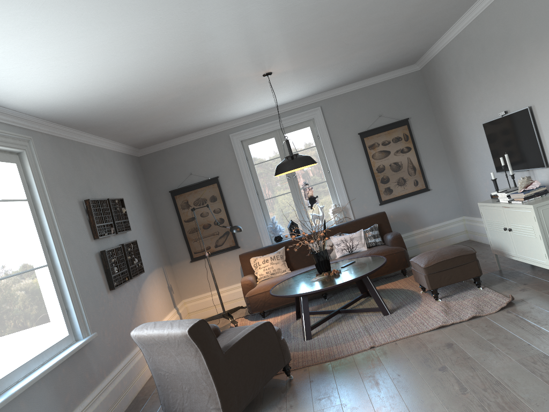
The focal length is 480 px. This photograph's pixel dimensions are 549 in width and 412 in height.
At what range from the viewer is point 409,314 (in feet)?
14.8

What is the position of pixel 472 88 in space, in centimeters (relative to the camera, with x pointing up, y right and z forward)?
(136, 234, 563)

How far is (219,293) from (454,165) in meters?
3.83

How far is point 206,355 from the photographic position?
3.24 m

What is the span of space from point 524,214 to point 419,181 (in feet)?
9.82

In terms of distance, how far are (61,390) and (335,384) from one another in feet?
6.63

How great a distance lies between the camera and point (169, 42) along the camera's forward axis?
344 cm

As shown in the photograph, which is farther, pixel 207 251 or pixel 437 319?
pixel 207 251

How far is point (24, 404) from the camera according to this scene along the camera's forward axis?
10.0 ft

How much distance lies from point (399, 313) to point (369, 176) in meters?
2.94

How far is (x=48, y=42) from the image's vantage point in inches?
113

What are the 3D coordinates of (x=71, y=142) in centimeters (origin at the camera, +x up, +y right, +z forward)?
(63, -213, 498)

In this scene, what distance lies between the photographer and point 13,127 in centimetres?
393

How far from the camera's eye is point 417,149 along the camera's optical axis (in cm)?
716

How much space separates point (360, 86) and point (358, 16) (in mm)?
3070

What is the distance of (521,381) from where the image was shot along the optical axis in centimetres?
277

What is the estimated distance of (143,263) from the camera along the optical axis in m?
6.07

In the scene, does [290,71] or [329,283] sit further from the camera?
[290,71]

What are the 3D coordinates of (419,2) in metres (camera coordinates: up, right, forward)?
(1.79, 1.29, 4.24)

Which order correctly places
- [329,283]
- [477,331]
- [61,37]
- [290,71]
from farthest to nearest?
1. [290,71]
2. [329,283]
3. [477,331]
4. [61,37]

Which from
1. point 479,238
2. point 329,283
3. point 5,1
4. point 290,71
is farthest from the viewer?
point 479,238

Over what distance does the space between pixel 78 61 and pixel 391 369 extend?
10.2ft

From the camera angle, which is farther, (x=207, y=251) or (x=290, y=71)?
(x=207, y=251)
